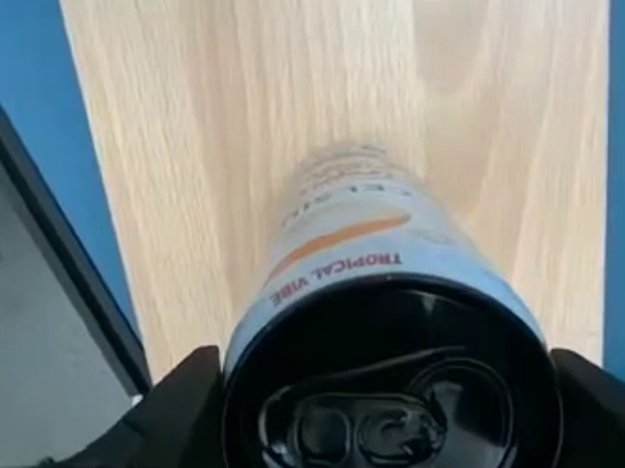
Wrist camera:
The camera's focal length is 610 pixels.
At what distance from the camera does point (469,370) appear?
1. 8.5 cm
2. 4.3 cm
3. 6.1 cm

1. 8.5 cm

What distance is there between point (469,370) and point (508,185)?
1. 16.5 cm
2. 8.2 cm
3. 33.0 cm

1. 16.5 cm

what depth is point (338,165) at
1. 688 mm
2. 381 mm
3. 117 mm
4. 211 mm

4. 211 mm

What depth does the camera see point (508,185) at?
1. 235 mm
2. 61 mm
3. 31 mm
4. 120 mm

1. 235 mm

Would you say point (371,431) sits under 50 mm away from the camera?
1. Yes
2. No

2. No

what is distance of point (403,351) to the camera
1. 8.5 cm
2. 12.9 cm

1. 8.5 cm

